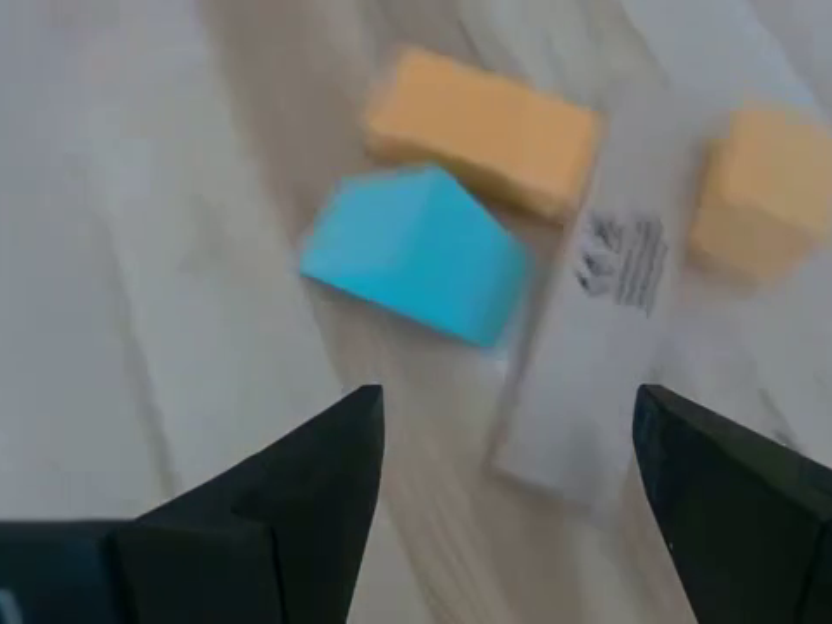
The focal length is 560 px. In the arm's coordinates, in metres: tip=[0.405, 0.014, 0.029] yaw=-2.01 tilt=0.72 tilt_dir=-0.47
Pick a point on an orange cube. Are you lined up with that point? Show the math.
Orange cube: at (767, 191)
Where the gripper would land if it went straight down: (496, 437)
Error right in the picture ≈ 0.063 m
Error up in the picture ≈ 0.054 m
Picture right, in the arm's axes = (cos(yaw), sin(yaw)) = (cos(-2.01), sin(-2.01)) = (-0.425, -0.905)
Picture up, in the arm's axes = (-sin(yaw), cos(yaw)) = (0.905, -0.425)
Move = error right · picture right + error up · picture up = 0.063 · (-0.425, -0.905) + 0.054 · (0.905, -0.425) = (0.022, -0.080) m
Goal = tip + move = (0.405, 0.014) + (0.022, -0.080) = (0.427, -0.066) m
Length of the move = √(0.022² + (-0.080)²) = 0.083 m
Lined up (within 0.02 m)? 0.083 ≥ 0.02, so no
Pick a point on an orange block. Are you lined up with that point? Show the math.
Orange block: at (484, 129)
Where the gripper would land if it went straight down: (496, 437)
Error right in the picture ≈ -0.003 m
Error up in the picture ≈ 0.080 m
Picture right, in the arm's axes = (cos(yaw), sin(yaw)) = (cos(-2.01), sin(-2.01)) = (-0.425, -0.905)
Picture up, in the arm's axes = (-sin(yaw), cos(yaw)) = (0.905, -0.425)
Move = error right · picture right + error up · picture up = -0.003 · (-0.425, -0.905) + 0.080 · (0.905, -0.425) = (0.074, -0.031) m
Goal = tip + move = (0.405, 0.014) + (0.074, -0.031) = (0.479, -0.017) m
Length of the move = √(0.074² + (-0.031)²) = 0.080 m
Lined up (within 0.02 m)? 0.080 ≥ 0.02, so no
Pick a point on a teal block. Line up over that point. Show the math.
Teal block: at (416, 257)
Where the gripper would land if it went straight down: (496, 437)
Error right in the picture ≈ -0.019 m
Error up in the picture ≈ 0.036 m
Picture right, in the arm's axes = (cos(yaw), sin(yaw)) = (cos(-2.01), sin(-2.01)) = (-0.425, -0.905)
Picture up, in the arm's axes = (-sin(yaw), cos(yaw)) = (0.905, -0.425)
Move = error right · picture right + error up · picture up = -0.019 · (-0.425, -0.905) + 0.036 · (0.905, -0.425) = (0.041, 0.002) m
Goal = tip + move = (0.405, 0.014) + (0.041, 0.002) = (0.446, 0.016) m
Length of the move = √(0.041² + 0.002²) = 0.041 m
Lined up before moving (within 0.02 m)? 0.041 ≥ 0.02, so no
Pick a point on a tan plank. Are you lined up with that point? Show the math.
Tan plank: at (602, 312)
Where the gripper would land if it went straight down: (496, 437)
Error right in the picture ≈ 0.029 m
Error up in the picture ≈ 0.034 m
Picture right, in the arm's axes = (cos(yaw), sin(yaw)) = (cos(-2.01), sin(-2.01)) = (-0.425, -0.905)
Picture up, in the arm's axes = (-sin(yaw), cos(yaw)) = (0.905, -0.425)
Move = error right · picture right + error up · picture up = 0.029 · (-0.425, -0.905) + 0.034 · (0.905, -0.425) = (0.018, -0.041) m
Goal = tip + move = (0.405, 0.014) + (0.018, -0.041) = (0.423, -0.027) m
Length of the move = √(0.018² + (-0.041)²) = 0.045 m
Lined up (within 0.02 m)? 0.045 ≥ 0.02, so no
